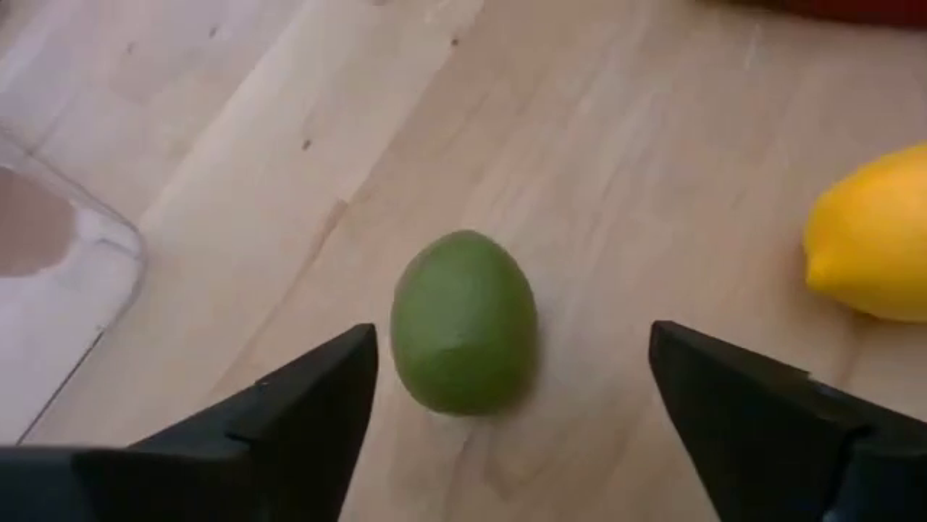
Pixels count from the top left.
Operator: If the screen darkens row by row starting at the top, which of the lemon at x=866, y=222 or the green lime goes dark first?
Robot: the lemon
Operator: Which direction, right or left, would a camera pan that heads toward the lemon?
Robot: right
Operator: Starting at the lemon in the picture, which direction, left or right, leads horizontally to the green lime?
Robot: left
